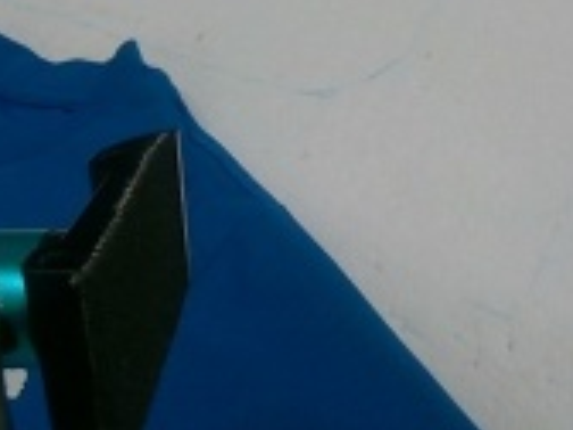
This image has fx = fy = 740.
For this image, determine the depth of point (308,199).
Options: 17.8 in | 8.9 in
8.9 in
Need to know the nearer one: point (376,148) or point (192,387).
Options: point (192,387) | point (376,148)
point (192,387)
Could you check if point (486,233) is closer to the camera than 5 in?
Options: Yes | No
No
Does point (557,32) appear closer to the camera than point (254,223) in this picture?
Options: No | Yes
No
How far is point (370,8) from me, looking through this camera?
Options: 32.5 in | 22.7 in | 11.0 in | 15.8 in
11.0 in
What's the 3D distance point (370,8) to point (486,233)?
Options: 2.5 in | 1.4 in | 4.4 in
4.4 in
